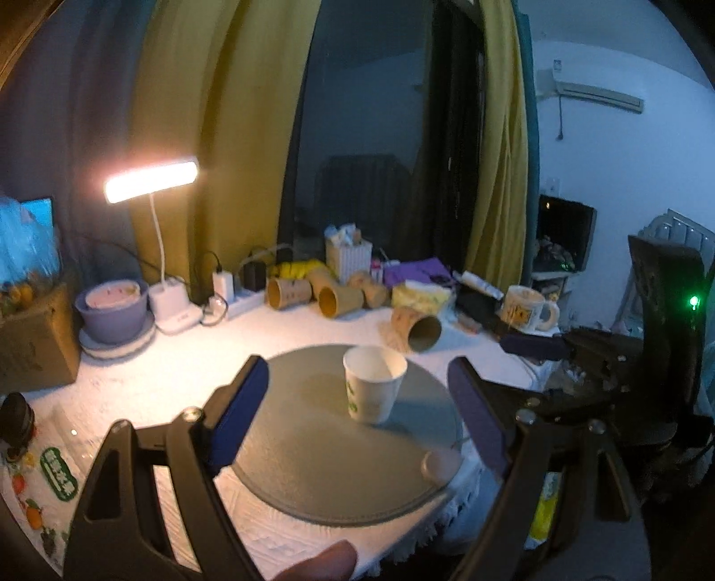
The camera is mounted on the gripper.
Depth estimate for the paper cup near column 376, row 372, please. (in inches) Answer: 13.0 inches
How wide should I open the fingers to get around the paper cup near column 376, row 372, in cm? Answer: 6.0 centimetres
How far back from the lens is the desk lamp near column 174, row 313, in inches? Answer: 18.6 inches
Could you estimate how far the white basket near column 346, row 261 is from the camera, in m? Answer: 0.690 metres
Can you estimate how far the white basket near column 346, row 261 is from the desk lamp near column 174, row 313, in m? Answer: 0.426 metres
